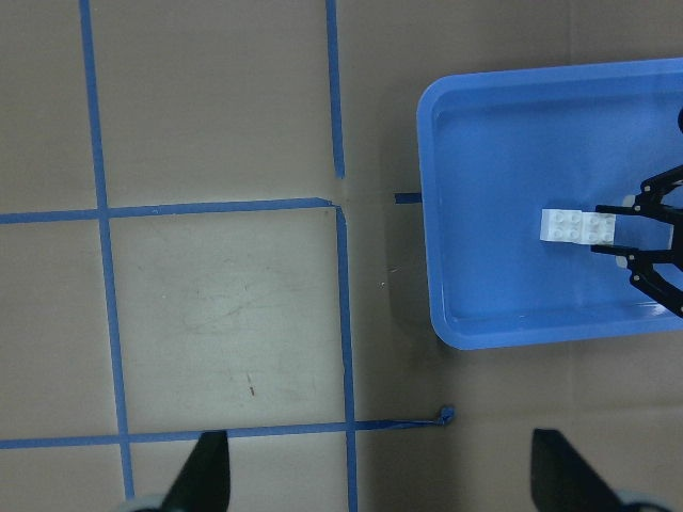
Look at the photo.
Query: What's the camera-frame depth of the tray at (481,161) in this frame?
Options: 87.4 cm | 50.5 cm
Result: 50.5 cm
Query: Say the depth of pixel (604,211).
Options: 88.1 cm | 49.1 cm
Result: 49.1 cm
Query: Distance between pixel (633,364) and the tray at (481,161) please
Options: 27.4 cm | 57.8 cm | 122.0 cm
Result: 27.4 cm
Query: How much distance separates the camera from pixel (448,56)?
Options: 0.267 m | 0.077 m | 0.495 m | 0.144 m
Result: 0.495 m
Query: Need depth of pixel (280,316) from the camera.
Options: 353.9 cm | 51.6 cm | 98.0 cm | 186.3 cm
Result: 51.6 cm
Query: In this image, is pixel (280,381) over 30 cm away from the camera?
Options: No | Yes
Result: Yes
